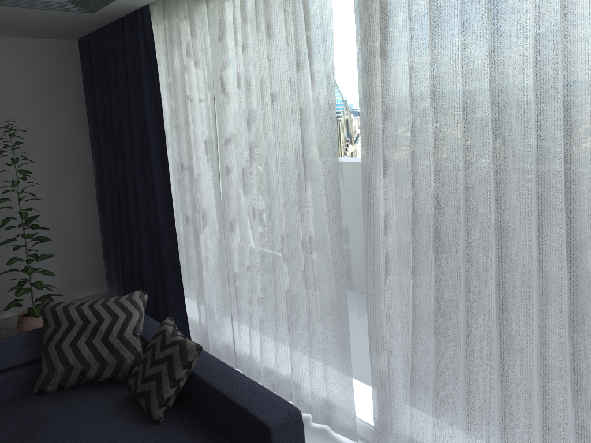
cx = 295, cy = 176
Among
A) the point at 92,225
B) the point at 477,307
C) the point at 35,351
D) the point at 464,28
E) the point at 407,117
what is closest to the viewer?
the point at 464,28

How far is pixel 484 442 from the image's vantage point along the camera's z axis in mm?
1984

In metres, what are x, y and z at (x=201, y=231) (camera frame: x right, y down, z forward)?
(-0.66, 0.39, 3.57)

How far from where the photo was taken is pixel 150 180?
3980 mm

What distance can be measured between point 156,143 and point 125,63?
2.44 ft

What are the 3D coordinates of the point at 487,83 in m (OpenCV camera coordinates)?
(0.68, -0.33, 1.82)

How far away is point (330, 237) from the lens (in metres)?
2.55

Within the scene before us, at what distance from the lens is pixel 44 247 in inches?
185

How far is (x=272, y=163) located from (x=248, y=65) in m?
0.57

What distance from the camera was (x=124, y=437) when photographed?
2.27 metres

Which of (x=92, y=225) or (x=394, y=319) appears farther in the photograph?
(x=92, y=225)

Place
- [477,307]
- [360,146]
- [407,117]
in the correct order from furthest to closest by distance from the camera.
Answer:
1. [360,146]
2. [407,117]
3. [477,307]

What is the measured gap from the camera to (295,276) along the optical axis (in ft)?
9.28

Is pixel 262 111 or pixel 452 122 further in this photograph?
pixel 262 111

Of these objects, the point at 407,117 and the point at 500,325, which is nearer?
the point at 500,325

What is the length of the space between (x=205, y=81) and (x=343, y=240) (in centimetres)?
144

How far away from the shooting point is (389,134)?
2.07 metres

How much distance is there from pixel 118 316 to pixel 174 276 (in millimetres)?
1037

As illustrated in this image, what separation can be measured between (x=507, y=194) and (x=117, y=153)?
3.42m

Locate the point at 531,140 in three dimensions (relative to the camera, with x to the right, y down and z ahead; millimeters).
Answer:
(795, -120, 1714)

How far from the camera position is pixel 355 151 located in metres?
2.51

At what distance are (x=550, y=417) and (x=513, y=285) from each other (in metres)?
0.45

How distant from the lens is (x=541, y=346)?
1.72m
